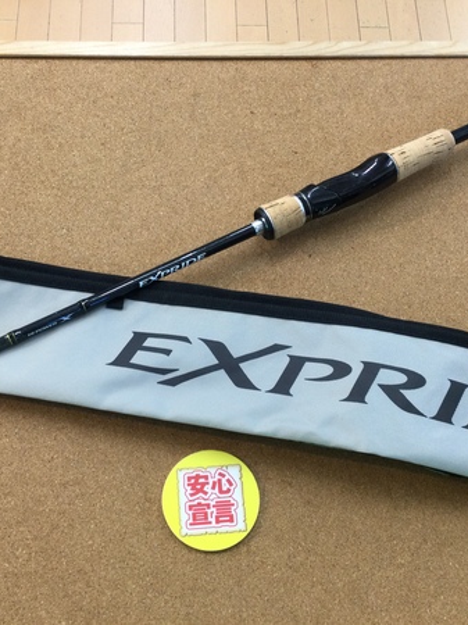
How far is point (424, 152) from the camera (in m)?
0.53
